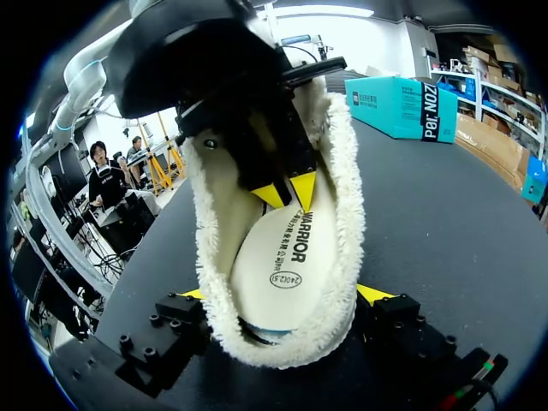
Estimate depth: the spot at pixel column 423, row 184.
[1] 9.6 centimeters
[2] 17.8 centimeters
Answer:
2
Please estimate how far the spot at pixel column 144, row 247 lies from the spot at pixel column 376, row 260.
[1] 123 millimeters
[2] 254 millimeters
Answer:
2
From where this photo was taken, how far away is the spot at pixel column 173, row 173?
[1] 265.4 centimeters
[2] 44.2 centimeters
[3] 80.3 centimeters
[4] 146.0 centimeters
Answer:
1
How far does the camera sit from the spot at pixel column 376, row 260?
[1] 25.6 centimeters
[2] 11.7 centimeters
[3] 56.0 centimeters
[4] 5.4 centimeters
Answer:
2
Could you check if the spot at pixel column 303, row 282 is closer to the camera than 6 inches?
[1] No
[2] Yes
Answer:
2
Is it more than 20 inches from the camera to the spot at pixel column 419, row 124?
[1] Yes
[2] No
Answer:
2
